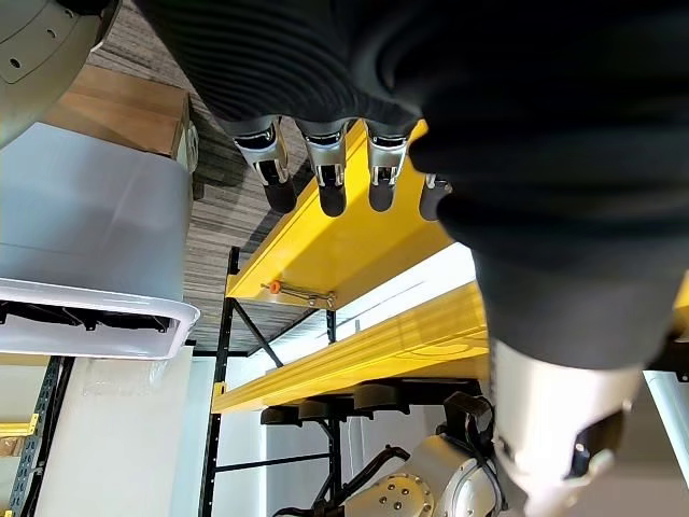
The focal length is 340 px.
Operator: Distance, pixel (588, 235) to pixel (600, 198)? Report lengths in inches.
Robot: 0.3 in
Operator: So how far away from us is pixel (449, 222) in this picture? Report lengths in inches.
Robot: 3.2 in
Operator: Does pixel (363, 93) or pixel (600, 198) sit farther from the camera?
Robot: Pixel (363, 93)
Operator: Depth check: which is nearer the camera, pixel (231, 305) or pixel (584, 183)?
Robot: Pixel (584, 183)
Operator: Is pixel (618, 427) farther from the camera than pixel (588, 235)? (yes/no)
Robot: Yes
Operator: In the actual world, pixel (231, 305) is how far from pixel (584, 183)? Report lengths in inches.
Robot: 40.5 in
